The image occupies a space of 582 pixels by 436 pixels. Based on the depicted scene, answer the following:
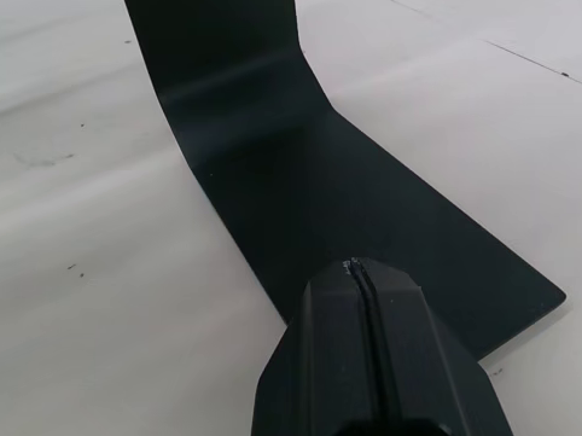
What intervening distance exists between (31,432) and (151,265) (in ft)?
0.15

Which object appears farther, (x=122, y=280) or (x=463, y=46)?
(x=463, y=46)

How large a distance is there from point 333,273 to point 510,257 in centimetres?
5.1

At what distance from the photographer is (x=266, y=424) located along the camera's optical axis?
65mm

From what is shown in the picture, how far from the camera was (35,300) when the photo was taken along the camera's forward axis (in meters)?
0.12

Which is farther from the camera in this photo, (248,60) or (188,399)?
(248,60)

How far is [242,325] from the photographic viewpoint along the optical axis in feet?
0.36

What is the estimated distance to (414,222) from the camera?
12.4 cm

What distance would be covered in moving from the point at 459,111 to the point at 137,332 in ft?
0.41

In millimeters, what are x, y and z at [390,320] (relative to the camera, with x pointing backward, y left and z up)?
(-68, -15, -15)

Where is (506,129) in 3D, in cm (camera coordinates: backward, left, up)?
(-15.1, -7.0, 2.9)

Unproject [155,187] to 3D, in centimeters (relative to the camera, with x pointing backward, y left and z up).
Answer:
(-14.9, 4.3, 0.9)

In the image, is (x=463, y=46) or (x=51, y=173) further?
(x=463, y=46)

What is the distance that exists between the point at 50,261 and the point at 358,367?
0.342 feet

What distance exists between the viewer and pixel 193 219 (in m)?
0.14

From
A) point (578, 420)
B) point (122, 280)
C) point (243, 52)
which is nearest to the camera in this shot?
point (578, 420)

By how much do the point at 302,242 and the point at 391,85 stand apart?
3.33 inches

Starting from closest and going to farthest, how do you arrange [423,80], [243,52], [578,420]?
[578,420] → [243,52] → [423,80]

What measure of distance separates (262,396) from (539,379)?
0.06 m

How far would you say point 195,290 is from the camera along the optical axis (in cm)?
12.0

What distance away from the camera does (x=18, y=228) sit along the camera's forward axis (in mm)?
143

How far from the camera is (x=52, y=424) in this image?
3.91 inches

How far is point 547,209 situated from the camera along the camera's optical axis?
4.94 inches
